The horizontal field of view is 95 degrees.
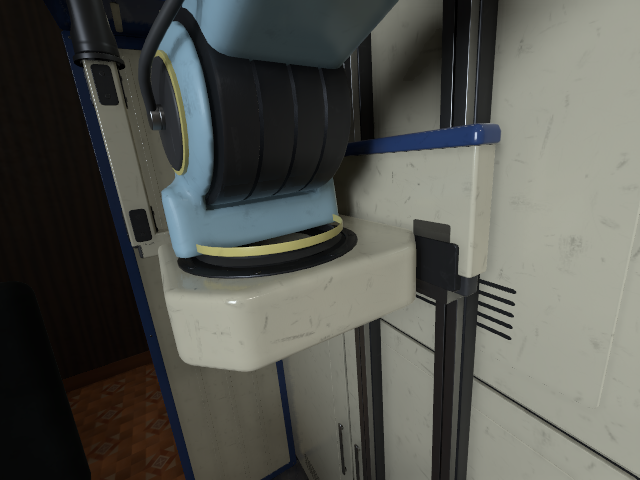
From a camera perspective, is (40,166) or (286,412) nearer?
(286,412)

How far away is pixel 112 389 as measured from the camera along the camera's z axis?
66.11 inches

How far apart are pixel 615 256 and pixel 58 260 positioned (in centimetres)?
208.0

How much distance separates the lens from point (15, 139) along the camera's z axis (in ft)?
4.54

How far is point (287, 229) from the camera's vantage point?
24.6 centimetres

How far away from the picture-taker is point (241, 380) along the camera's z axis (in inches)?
33.50

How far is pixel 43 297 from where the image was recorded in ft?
5.08

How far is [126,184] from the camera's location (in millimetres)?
376

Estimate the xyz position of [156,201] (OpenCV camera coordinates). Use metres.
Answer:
(-0.364, -0.086, 0.655)

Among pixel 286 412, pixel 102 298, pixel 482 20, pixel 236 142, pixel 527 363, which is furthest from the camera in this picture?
pixel 102 298

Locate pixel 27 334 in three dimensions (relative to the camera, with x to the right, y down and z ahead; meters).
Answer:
(-0.520, 0.168, 0.522)

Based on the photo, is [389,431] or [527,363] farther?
[389,431]

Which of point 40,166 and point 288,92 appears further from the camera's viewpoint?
point 40,166

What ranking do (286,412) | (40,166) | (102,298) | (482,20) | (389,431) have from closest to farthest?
(482,20) < (389,431) < (286,412) < (40,166) < (102,298)

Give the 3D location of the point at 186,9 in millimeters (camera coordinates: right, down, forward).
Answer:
(-73, -126, 161)

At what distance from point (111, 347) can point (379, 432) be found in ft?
6.19

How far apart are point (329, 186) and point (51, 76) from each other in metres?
1.87

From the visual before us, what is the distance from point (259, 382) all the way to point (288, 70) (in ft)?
2.95

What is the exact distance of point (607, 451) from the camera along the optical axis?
0.691ft

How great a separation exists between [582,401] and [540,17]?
270 millimetres

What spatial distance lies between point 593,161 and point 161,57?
26.8cm

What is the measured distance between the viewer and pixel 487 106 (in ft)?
0.74

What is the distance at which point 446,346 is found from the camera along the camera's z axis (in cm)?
28.3
